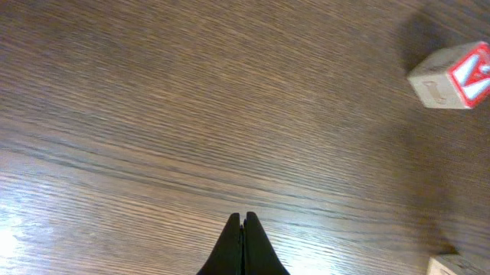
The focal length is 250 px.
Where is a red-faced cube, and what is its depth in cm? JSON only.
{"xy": [449, 79], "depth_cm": 14.9}
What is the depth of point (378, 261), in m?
0.20
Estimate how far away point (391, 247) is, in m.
0.20
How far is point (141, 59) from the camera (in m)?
0.15
